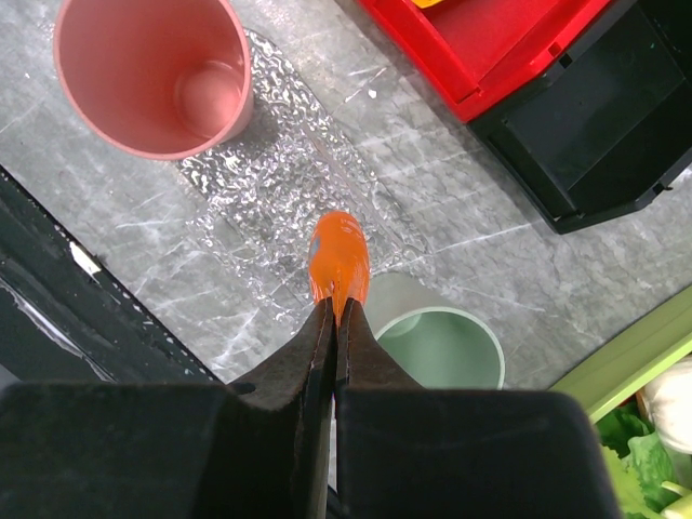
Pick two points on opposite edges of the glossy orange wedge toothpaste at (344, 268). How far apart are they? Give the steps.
True size: about 2.6 cm
Opposite edges: (308, 268), (370, 268)
Size in pixels = 370 - 308 = 62 px
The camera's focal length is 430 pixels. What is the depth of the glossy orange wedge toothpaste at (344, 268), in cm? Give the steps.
Distance = focal length * true size / size in pixels = 430 * 2.6 / 62 = 18.0 cm
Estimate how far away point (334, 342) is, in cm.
10.6
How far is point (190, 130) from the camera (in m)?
0.321
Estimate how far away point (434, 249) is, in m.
0.366
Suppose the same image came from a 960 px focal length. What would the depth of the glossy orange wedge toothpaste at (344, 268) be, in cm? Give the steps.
Distance = focal length * true size / size in pixels = 960 * 2.6 / 62 = 40.3 cm
